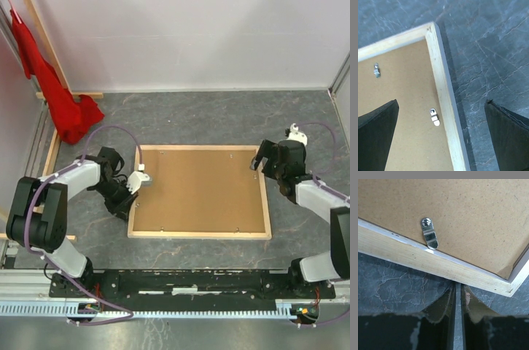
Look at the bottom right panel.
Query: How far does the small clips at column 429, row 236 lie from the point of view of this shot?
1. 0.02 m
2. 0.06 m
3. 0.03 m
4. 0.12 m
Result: 4.
